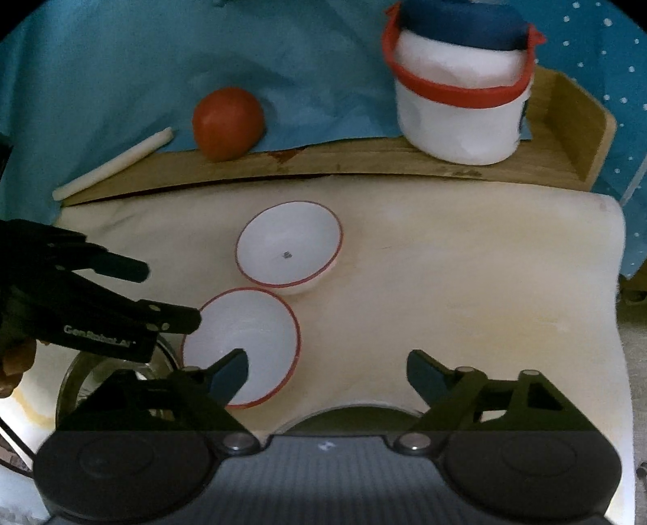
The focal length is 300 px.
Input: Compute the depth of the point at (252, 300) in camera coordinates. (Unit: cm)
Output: 20.6cm.
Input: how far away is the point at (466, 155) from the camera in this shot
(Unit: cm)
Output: It's 19.9cm away.
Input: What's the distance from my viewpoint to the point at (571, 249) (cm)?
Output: Roughly 18.7cm.
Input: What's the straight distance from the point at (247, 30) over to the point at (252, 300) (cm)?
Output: They're about 22.8cm apart.
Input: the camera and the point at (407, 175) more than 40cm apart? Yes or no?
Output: no
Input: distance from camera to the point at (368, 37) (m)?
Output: I'd say 0.214m.
